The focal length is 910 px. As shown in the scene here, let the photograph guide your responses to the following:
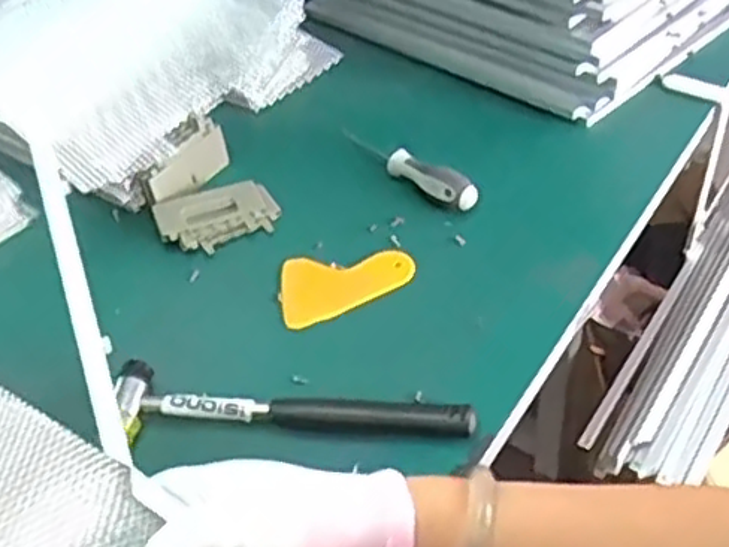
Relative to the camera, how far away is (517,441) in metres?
1.364

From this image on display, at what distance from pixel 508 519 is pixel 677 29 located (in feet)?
1.837

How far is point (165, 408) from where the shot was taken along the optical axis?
1.974ft

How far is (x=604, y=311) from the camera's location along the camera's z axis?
4.114 feet

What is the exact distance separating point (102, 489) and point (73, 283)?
11.7 cm

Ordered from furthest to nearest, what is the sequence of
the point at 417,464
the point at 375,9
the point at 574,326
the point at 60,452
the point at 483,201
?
1. the point at 375,9
2. the point at 483,201
3. the point at 574,326
4. the point at 417,464
5. the point at 60,452

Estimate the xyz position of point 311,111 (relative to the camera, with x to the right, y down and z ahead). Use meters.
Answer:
(-0.047, -0.144, 0.809)

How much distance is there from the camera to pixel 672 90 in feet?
2.704

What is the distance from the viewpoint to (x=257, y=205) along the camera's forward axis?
0.739m

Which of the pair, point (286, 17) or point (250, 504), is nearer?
point (250, 504)

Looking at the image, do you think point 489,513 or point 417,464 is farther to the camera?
point 417,464

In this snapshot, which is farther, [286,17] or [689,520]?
[286,17]

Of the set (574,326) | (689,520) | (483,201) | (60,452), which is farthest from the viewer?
(483,201)

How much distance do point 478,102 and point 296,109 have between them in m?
0.163

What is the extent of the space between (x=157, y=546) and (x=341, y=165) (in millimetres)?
415

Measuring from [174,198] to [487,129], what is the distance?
270 millimetres

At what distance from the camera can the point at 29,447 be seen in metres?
0.479

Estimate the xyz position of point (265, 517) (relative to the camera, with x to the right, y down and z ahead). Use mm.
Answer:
(-49, 120, 448)

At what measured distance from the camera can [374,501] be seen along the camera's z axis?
0.440 metres

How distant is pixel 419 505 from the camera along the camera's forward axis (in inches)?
17.01

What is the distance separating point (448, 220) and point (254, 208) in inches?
6.19

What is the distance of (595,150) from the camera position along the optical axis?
798 mm

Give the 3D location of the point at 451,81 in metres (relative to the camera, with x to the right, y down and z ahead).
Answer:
(0.080, -0.175, 0.826)
